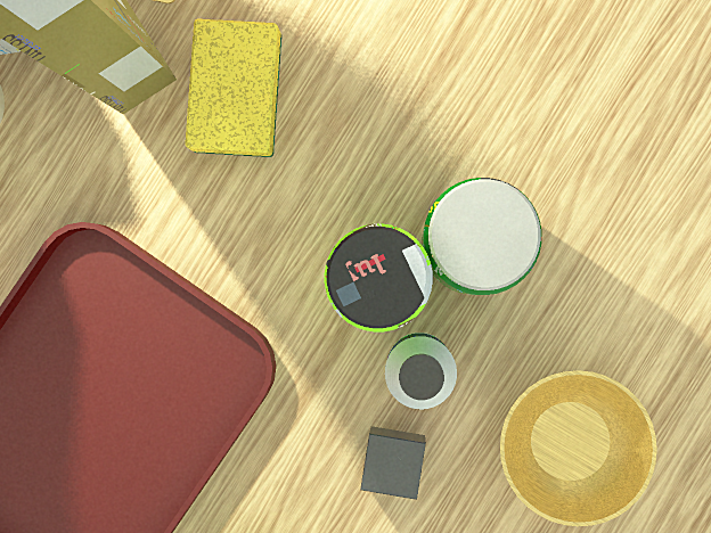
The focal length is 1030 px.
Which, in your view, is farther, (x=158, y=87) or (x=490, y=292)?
(x=158, y=87)

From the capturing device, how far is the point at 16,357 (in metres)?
0.811

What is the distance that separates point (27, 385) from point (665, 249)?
0.510m

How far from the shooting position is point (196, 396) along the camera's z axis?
2.634 feet

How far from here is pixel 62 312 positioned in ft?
2.657

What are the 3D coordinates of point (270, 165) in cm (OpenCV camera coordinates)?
(-6.7, -7.9, 80.8)

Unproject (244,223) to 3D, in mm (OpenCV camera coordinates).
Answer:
(-87, -34, 808)

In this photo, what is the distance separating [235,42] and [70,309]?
9.68 inches

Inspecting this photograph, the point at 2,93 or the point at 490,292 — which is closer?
the point at 490,292

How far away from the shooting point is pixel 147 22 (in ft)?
2.675

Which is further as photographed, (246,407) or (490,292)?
(246,407)

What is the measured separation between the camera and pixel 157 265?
0.786 meters

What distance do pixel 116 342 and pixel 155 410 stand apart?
62 millimetres

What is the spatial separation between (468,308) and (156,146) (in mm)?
277

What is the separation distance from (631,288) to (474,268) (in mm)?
173

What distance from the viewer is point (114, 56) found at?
2.265 ft

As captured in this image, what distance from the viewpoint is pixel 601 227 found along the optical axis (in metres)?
0.794

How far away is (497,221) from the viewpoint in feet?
2.240

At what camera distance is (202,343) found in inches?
31.64

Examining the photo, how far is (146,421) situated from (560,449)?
0.322 metres

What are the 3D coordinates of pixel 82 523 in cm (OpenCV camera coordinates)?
(-21.4, 20.2, 80.5)
